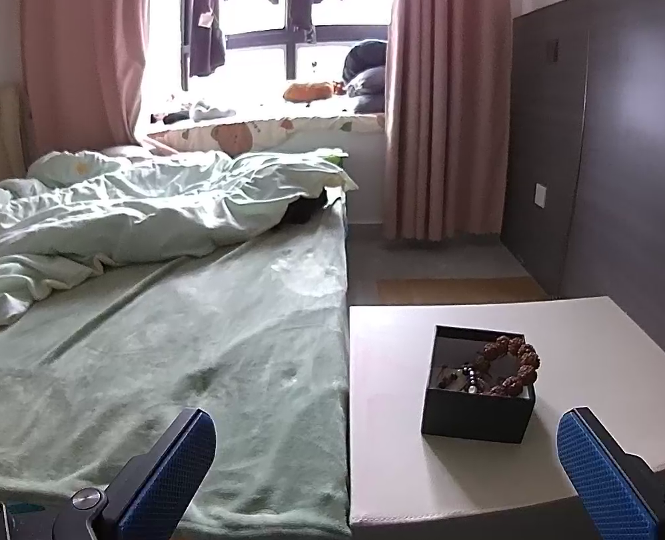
Query: The surface at (186, 204) or the surface at (388, 155), which one's closer?
Options: the surface at (388, 155) | the surface at (186, 204)
Result: the surface at (186, 204)
Query: Estimate how far the surface at (259, 78) lies from the surface at (372, 451) in the physical scene.
Options: 10.31 meters | 1.45 meters | 5.36 meters | 2.78 meters
Result: 2.78 meters
Query: Estimate how far the surface at (388, 155) lies from the surface at (136, 499) in the physical scene.
Options: 1.84 meters | 2.72 meters
Result: 1.84 meters
